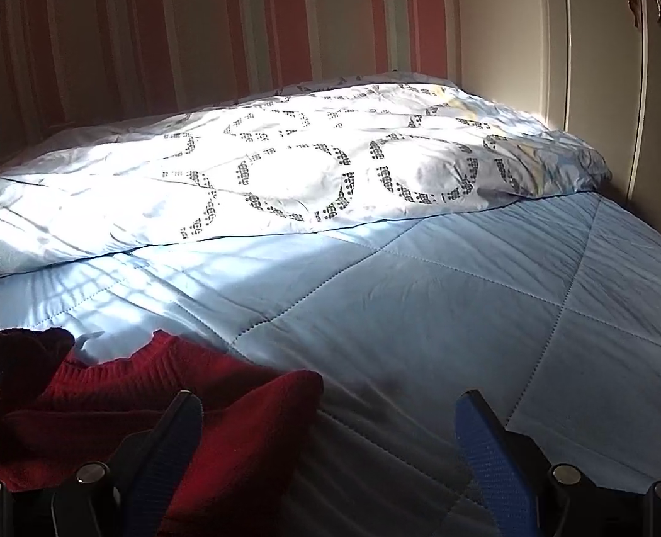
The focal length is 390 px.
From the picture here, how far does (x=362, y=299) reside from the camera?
41.3 centimetres

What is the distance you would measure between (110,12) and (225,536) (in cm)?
168.7

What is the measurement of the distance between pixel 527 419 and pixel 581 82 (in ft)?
3.263

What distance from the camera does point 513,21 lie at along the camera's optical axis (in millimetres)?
886

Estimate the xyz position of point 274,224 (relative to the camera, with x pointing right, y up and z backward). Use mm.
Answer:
(-80, 64, -553)

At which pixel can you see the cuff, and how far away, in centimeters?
(29, 352), 19.9 centimeters

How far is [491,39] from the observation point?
104.8cm

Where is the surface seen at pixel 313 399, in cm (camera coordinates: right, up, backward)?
(-1.2, -9.2, -26.3)

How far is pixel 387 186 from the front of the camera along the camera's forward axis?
1.878 feet

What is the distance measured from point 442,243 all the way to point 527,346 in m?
0.207

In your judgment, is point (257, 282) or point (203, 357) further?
point (257, 282)

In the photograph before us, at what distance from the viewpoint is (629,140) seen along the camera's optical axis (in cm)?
88.5

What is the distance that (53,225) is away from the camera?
53.8 centimetres

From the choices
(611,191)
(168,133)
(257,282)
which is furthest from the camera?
(611,191)

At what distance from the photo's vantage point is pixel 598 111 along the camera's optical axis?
850 mm

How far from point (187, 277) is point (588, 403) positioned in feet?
1.552

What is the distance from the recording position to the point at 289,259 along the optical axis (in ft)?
1.631

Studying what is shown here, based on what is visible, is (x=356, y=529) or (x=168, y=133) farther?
(x=168, y=133)
